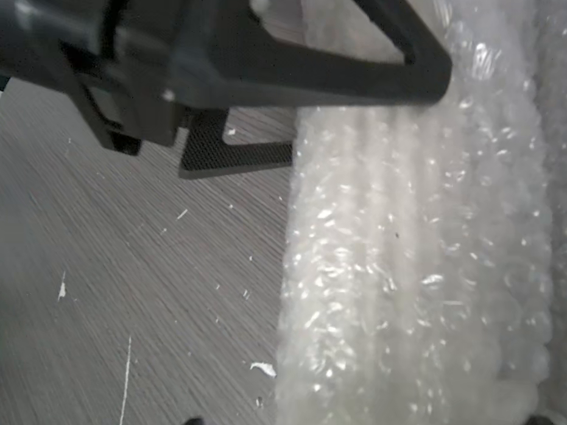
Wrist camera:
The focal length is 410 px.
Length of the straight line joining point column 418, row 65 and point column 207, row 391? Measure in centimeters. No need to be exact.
About 18 centimeters apart.

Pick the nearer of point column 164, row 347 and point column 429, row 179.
Point column 429, row 179, by the look of it.

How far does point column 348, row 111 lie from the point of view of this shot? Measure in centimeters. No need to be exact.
Maybe 13 centimeters.

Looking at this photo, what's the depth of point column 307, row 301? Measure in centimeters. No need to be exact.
I'd say 12 centimeters.

